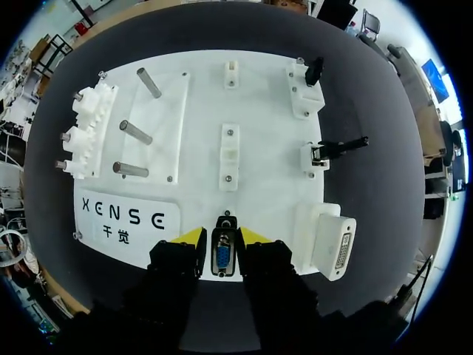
estimated depth of the narrow white bracket seen at (x=230, y=131) (metres) = 0.14
true length of the narrow white bracket seen at (x=230, y=131) (metres) = 0.06
